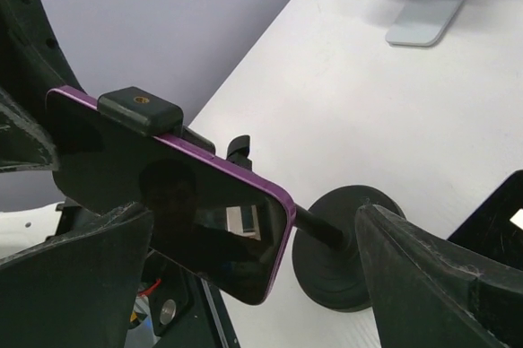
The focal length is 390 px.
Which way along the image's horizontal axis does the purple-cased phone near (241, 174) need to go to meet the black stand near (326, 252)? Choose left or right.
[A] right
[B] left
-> A
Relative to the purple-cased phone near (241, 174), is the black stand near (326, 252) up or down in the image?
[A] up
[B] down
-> B
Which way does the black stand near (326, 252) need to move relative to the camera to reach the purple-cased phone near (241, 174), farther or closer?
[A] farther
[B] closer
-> B
